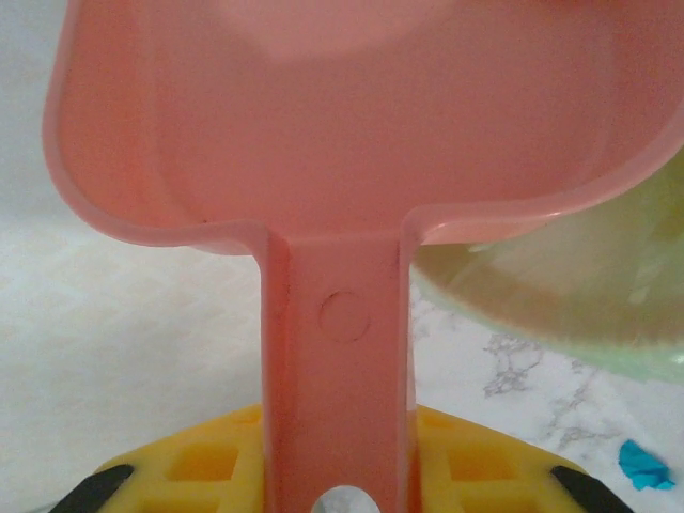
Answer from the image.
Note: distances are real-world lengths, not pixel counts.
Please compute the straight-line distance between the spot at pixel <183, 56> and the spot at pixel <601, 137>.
About 4.4 in apart.

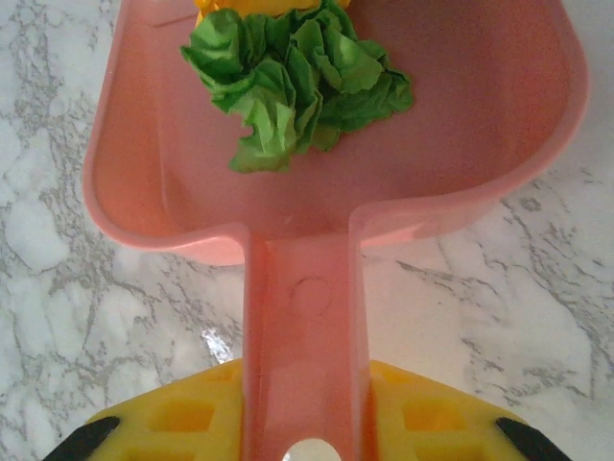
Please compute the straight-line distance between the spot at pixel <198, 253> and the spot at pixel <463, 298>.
About 3.0 in apart.

